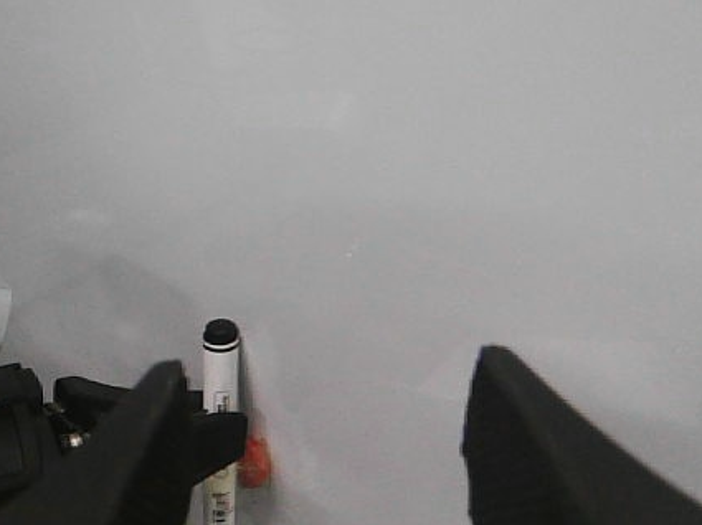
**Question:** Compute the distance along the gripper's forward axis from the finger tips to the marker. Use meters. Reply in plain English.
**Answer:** Roughly 0.202 meters ahead of the tips.

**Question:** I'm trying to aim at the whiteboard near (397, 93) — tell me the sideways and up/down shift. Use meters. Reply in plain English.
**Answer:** Approximately 0.020 meters right and 0.015 meters up.

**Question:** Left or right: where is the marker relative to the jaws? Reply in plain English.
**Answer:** The answer is left.

